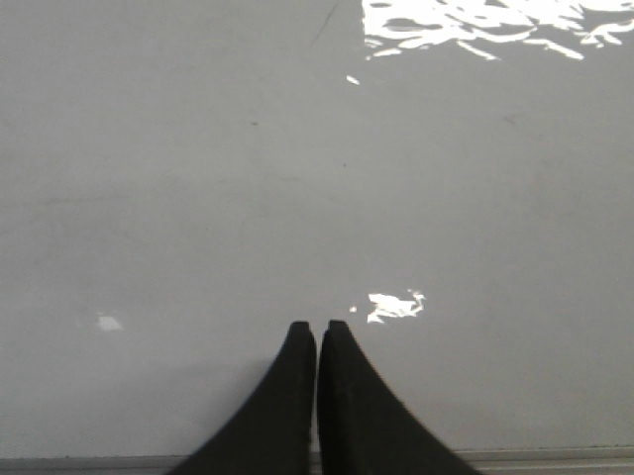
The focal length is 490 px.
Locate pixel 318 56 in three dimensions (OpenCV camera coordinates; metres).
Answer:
(0.000, -0.051, 0.156)

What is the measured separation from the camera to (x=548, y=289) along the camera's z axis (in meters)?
0.148

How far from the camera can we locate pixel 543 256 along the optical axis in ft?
0.487

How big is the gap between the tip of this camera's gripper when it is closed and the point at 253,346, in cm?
4.1

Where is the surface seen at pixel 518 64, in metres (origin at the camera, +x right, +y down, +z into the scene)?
(0.063, -0.048, 0.153)

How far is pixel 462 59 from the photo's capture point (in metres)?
0.153

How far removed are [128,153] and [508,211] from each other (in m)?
0.120

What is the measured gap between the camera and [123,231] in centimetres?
15.5

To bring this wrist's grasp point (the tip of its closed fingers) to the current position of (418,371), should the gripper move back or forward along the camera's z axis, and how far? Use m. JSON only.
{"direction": "forward", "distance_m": 0.032}

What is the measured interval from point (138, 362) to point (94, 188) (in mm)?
56

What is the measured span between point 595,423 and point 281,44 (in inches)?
5.87

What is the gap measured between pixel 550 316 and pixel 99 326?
0.452 ft

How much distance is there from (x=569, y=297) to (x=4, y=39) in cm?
19.4

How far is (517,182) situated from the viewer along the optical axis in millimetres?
150

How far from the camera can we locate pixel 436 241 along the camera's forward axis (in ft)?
0.493

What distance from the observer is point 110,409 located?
151mm

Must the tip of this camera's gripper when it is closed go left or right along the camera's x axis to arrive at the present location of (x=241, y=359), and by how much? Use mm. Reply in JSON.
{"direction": "left", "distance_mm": 23}

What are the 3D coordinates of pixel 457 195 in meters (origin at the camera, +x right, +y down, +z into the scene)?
(0.043, -0.007, 0.151)

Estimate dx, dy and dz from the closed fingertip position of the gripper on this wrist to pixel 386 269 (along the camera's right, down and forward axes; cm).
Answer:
(2.2, -1.7, 3.4)

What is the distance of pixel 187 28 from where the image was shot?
15.7 cm

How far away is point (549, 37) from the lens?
0.155 m
